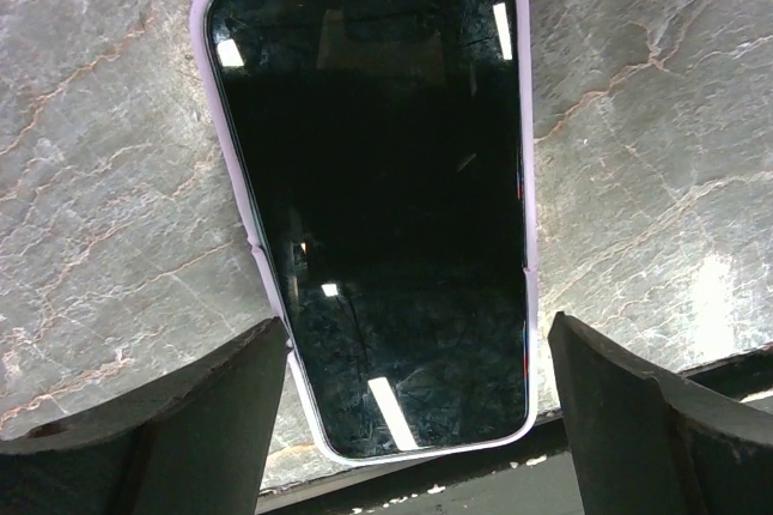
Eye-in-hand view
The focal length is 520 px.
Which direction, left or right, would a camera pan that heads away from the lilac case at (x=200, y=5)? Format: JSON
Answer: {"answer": "right"}
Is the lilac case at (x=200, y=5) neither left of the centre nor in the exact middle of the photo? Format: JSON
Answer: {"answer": "no"}
